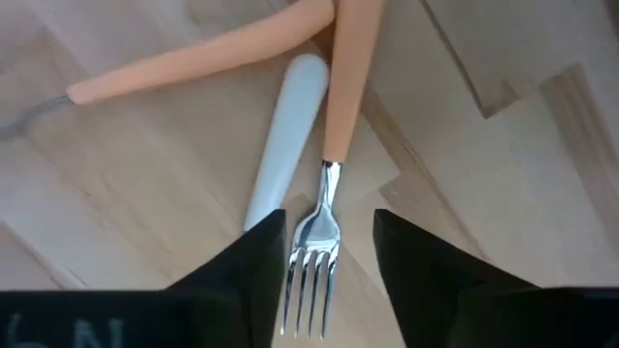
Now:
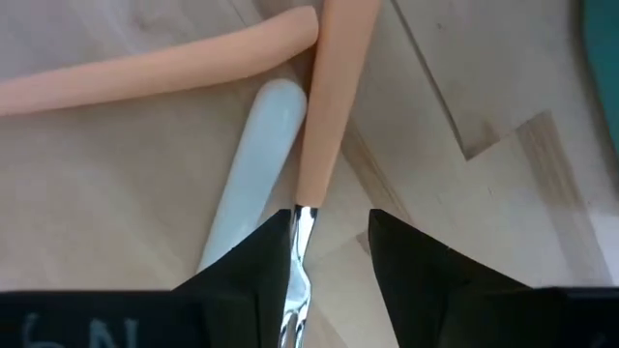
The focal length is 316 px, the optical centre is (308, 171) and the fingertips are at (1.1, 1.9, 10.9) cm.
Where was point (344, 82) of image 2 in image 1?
[360, 55]
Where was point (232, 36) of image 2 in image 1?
[262, 22]
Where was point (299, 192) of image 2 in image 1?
[325, 152]
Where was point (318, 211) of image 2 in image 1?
[343, 165]
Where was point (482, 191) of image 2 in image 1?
[501, 147]
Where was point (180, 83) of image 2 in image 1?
[217, 66]
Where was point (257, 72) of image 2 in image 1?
[283, 51]
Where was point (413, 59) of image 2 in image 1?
[427, 22]
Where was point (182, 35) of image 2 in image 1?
[225, 24]
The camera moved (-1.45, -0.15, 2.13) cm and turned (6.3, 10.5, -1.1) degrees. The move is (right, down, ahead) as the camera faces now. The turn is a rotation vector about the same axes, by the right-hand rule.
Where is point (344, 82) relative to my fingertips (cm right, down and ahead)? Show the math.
Match in image 1: (360, 55)
Lens distortion: small
With the camera's turn undone = (360, 55) rotated by (-6.3, -10.5, 1.1) degrees = (303, 95)
Parallax in x = 303 - 344 = -41 px
Pixels from centre = 303 - 308 = -5 px
Depth = (focal length · move right - pixels from centre · move ahead) / parallax = (316 · (-1.45) - (-5) · 2.13) / (-41) = (-458.2 - (-10.65)) / (-41) = -447.55 / (-41) = 10.9 cm
Right of the camera = (x - centre x) · depth / focal length = (344 - 308) · 10.9 / 316 = 1.2 cm
Down from the camera = (y - centre y) · depth / focal length = (82 - 171) · 10.9 / 316 = -3.1 cm
From the fingertips = (right, down, depth) - fingertips = (1.2, -3.1, 10.9) - (1.1, 1.9, 10.9) = (0.1, -5.0, 0.0) cm
Would closing now pinch that exact spot? no
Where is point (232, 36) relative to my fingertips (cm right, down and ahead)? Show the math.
Match in image 1: (262, 22)
Lens distortion: small
With the camera's turn undone = (262, 22) rotated by (-6.3, -10.5, 1.1) degrees = (207, 56)
Parallax in x = 207 - 232 = -25 px
Pixels from centre = 207 - 308 = -101 px
Depth = (focal length · move right - pixels from centre · move ahead) / parallax = (316 · (-1.45) - (-101) · 2.13) / (-25) = (-458.2 - (-215.13)) / (-25) = -243.07 / (-25) = 9.7 cm
Right of the camera = (x - centre x) · depth / focal length = (232 - 308) · 9.7 / 316 = -2.3 cm
Down from the camera = (y - centre y) · depth / focal length = (36 - 171) · 9.7 / 316 = -4.1 cm
From the fingertips = (right, down, depth) - fingertips = (-2.3, -4.1, 9.7) - (1.1, 1.9, 10.9) = (-3.4, -6.0, -1.2) cm
Would closing now pinch that exact spot? no
